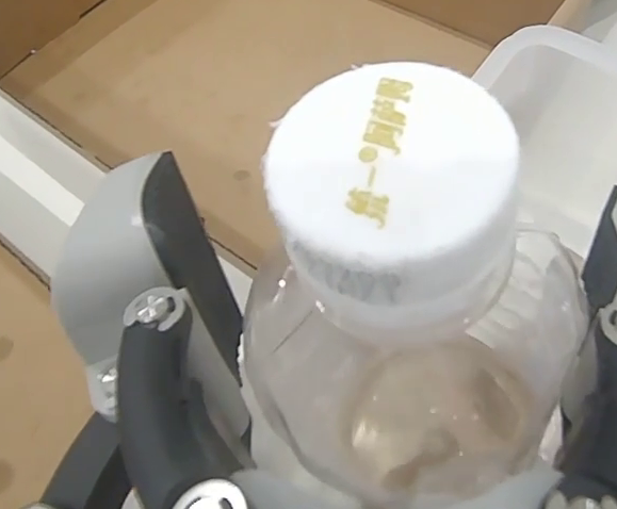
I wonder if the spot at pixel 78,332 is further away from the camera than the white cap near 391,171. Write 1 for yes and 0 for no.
1

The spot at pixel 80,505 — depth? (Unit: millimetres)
88

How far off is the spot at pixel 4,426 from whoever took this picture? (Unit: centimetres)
25.3

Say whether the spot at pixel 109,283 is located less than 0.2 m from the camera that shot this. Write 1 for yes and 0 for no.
1

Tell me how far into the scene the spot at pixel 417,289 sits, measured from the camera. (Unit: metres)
0.072

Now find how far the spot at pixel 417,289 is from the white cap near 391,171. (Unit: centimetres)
1.7

